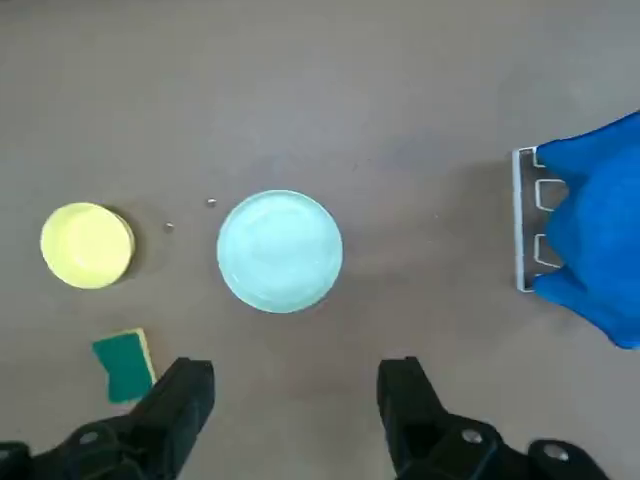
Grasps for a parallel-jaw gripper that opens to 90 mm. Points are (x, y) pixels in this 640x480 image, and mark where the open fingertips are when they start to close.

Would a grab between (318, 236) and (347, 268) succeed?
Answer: No

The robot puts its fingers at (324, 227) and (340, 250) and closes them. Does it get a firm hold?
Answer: No

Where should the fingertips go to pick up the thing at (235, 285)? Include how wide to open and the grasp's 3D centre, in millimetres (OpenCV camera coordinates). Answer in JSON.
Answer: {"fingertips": [[318, 257], [344, 269]], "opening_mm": 43, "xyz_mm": [13, 30, 597]}

